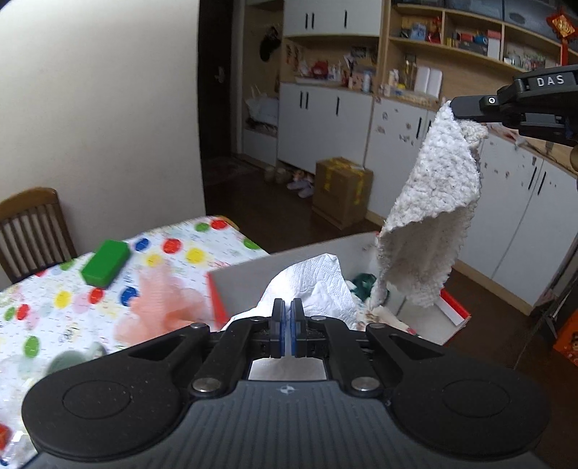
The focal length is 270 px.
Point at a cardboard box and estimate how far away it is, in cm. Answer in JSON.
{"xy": [341, 191], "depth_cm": 180.0}
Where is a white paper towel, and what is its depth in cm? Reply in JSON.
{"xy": [318, 289], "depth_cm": 16.5}
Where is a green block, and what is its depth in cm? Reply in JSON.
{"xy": [106, 267], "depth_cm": 41.3}
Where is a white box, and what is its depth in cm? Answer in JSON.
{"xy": [253, 274], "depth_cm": 35.5}
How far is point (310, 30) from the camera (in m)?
1.698
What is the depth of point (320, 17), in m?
1.566
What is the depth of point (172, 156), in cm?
115.6
